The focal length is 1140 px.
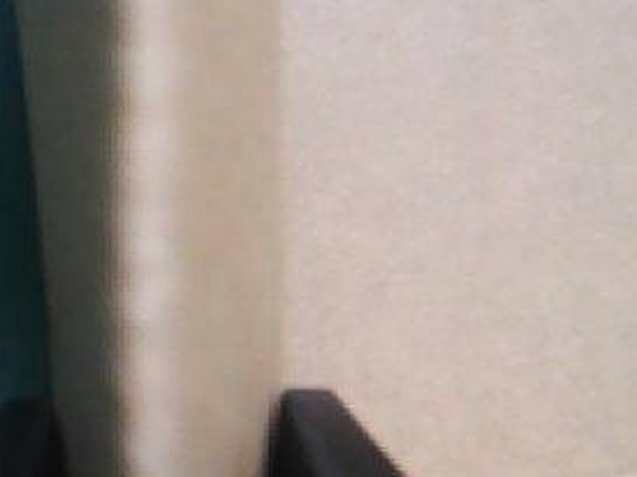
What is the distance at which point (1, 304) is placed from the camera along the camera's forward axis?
0.172 m

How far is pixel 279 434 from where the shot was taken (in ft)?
0.380

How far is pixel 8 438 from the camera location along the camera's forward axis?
103mm

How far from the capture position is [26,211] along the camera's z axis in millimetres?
169
